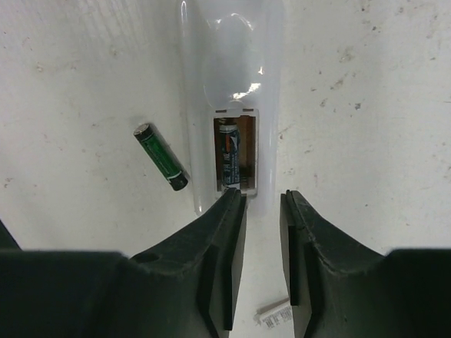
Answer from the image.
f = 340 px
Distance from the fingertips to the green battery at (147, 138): 3 inches.
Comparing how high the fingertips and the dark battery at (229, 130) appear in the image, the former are lower.
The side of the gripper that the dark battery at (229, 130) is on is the left.
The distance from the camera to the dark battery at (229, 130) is 7 inches.
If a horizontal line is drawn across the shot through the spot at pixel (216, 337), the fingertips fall above it.
